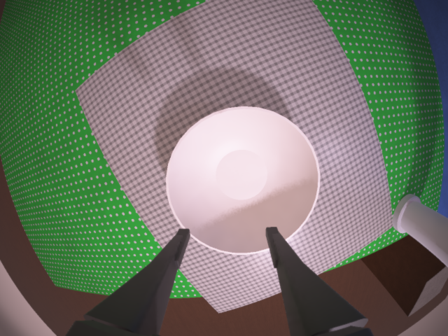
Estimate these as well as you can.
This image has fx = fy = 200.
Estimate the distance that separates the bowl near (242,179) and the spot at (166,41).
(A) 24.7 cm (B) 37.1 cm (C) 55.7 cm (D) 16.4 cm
A
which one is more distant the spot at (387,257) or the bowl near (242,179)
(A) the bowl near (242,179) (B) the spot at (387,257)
B
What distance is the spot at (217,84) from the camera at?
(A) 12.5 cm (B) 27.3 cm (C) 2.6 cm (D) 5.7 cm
B
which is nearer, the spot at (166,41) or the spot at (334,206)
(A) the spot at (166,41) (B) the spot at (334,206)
A
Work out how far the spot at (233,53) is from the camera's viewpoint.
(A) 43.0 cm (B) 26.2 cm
B
